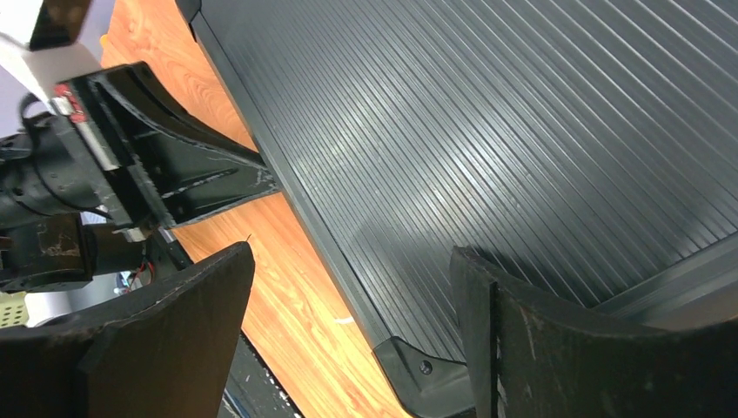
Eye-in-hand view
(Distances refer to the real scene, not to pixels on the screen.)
point (95, 176)–point (680, 212) distance:
26.9 cm.
Euclidean point (580, 130)–point (117, 212):
24.2 cm.
distance from point (93, 165) to point (325, 158):
13.4 cm.
depth at point (95, 176):
21.1 cm.
